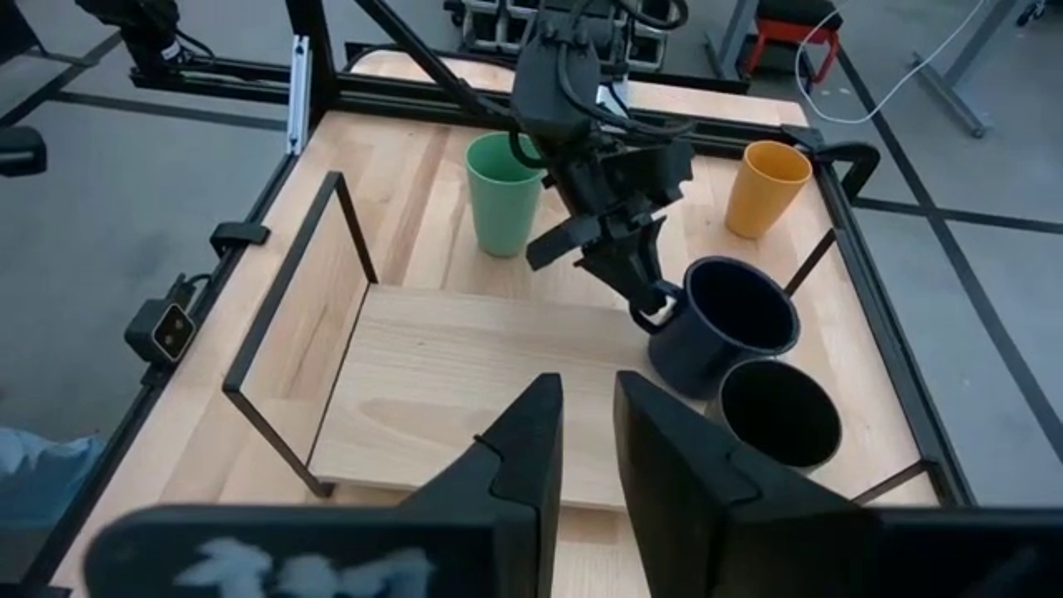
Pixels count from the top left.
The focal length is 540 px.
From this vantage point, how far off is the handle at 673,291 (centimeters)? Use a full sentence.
In camera coordinates, the handle at 673,291 has a depth of 44.8 centimeters.

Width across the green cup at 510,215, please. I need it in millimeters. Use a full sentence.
The real-world width of the green cup at 510,215 is close to 71 millimeters.

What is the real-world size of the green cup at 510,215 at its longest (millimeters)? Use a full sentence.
The physical length of the green cup at 510,215 comes to roughly 136 millimeters.

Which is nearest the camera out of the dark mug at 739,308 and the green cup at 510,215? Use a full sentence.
Looking at the dark mug at 739,308 and the green cup at 510,215, the camera sits closer to the dark mug.

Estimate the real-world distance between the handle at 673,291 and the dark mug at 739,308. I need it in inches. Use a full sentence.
The actual distance between the handle at 673,291 and the dark mug at 739,308 is close to 2.8 inches.

